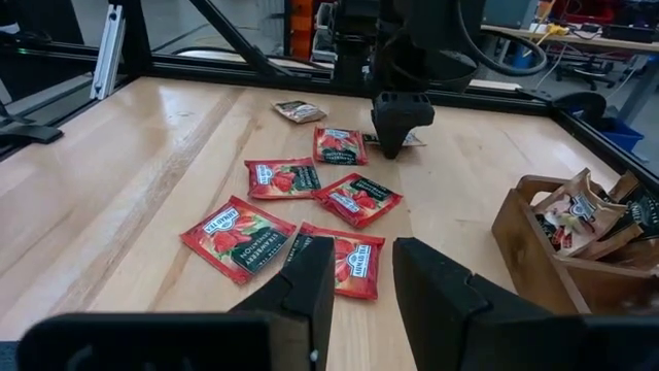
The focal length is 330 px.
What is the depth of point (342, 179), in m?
0.36
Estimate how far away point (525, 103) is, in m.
0.58
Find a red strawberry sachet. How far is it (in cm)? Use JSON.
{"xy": [340, 149], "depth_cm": 41.0}
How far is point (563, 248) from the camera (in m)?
0.24
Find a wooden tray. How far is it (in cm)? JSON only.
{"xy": [570, 284], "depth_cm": 21.0}
